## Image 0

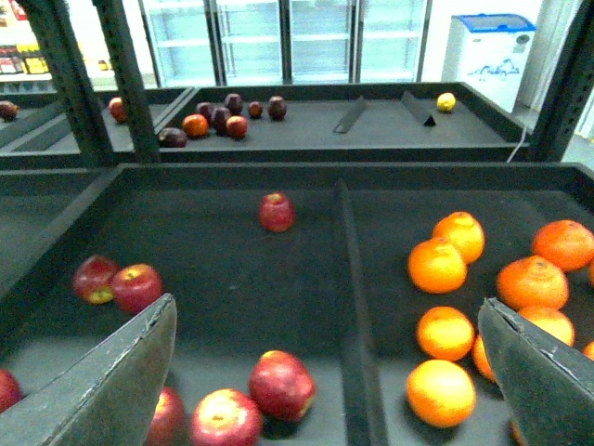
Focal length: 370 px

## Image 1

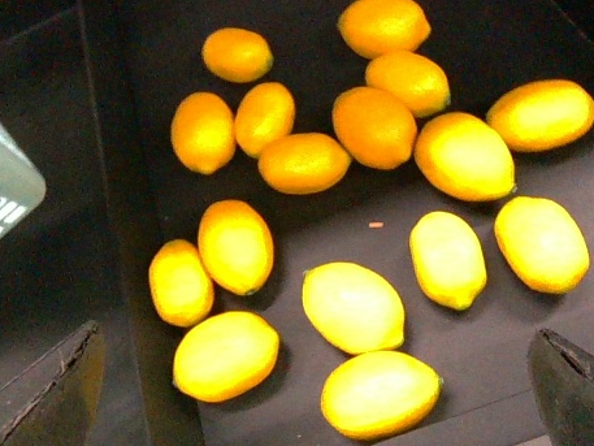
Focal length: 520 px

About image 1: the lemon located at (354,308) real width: 0.078 meters
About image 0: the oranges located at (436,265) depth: 0.605 meters
